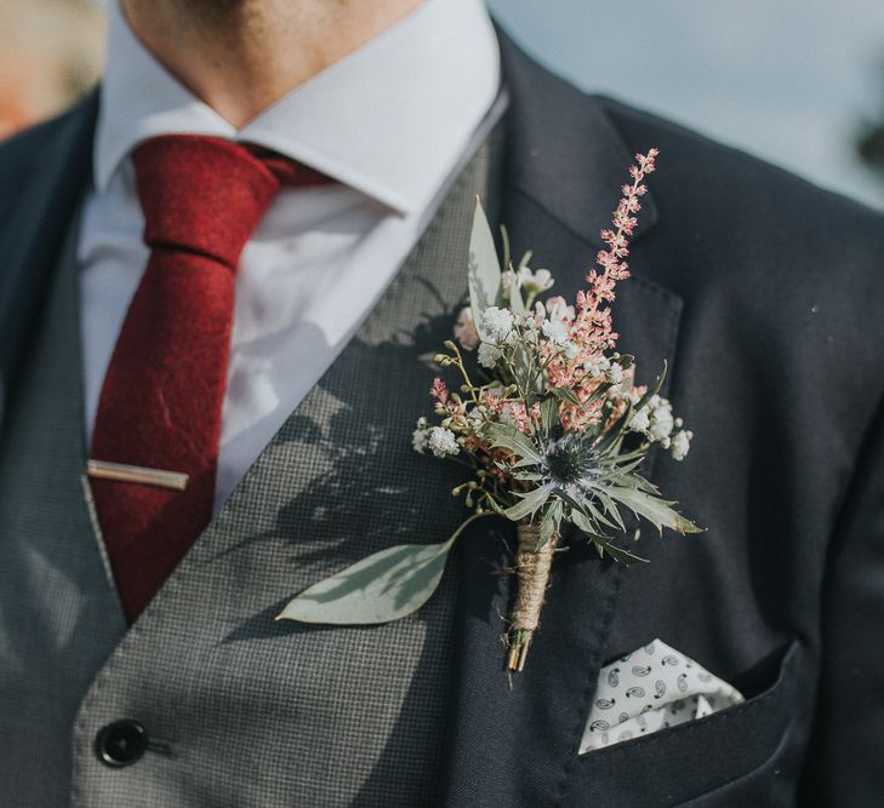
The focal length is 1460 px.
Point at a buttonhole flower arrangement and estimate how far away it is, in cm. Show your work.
Pixel: (529, 433)
Edges: (398, 618), (656, 153)
Apparent size = sqrt((656 - 398)^2 + (618 - 153)^2) = 532 px
Actual size: about 15.7 cm
Depth = focal length * actual size / apparent size = 1460 * 15.7 / 532 = 43.1 cm
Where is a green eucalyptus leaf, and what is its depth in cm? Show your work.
Pixel: (374, 588)
Edges: (278, 619), (446, 557)
Apparent size = sqrt((446 - 278)^2 + (619 - 557)^2) = 179 px
Actual size: about 5.5 cm
Depth = focal length * actual size / apparent size = 1460 * 5.5 / 179 = 44.9 cm
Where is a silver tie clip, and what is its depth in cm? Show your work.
Pixel: (136, 475)
Edges: (86, 466), (187, 482)
Apparent size = sqrt((187 - 86)^2 + (482 - 466)^2) = 102 px
Actual size: about 3.4 cm
Depth = focal length * actual size / apparent size = 1460 * 3.4 / 102 = 48.7 cm
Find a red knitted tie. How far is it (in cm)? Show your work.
Pixel: (178, 349)
Edges: (127, 614), (218, 138)
Apparent size = sqrt((218 - 127)^2 + (614 - 138)^2) = 485 px
Actual size: about 16.5 cm
Depth = focal length * actual size / apparent size = 1460 * 16.5 / 485 = 49.7 cm
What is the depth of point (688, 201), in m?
0.505
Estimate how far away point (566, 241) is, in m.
0.486
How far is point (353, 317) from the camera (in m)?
0.495
